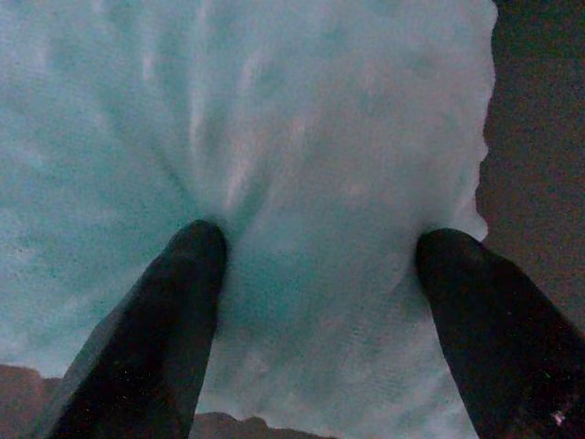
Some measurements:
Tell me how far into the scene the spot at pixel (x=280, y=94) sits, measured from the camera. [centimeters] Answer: 8.4 cm
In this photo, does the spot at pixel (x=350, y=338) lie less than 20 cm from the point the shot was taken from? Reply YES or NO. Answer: YES
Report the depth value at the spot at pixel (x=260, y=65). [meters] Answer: 0.084 m
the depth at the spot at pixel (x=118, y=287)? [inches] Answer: 3.9 in
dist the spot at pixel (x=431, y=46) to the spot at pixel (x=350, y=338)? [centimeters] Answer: 7.7 cm
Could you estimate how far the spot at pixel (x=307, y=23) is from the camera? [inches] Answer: 3.2 in
